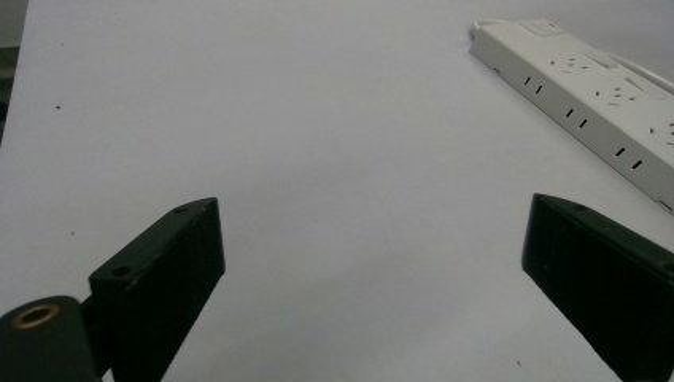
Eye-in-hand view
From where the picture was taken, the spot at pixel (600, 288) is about 7.2 cm away.
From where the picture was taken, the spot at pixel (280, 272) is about 16.0 cm away.
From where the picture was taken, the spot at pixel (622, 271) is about 6.7 cm away.
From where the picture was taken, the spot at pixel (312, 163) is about 20.7 cm away.
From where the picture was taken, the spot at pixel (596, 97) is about 24.6 cm away.
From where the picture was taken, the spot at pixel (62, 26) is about 27.1 cm away.
